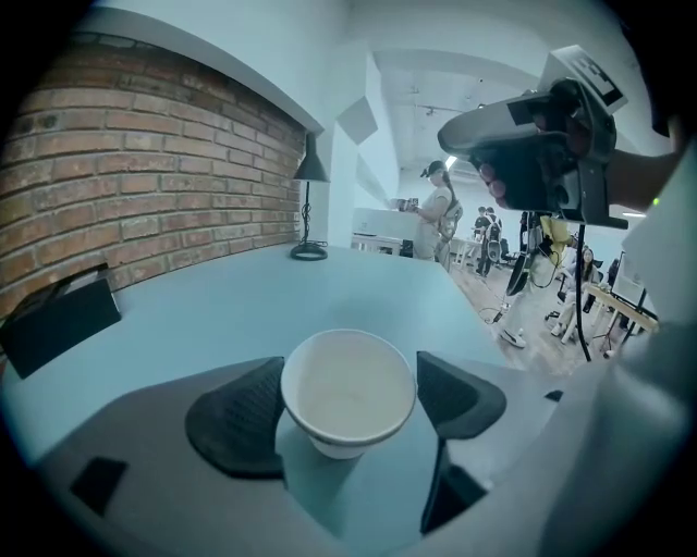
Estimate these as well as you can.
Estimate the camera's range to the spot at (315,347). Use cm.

around 8.3 cm

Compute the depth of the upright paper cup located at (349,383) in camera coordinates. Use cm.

around 7.6 cm

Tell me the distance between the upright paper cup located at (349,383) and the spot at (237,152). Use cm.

around 78.5 cm

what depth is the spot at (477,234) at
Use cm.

around 359.0 cm

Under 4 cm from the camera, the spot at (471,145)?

no

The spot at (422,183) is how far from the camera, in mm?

around 4735 mm

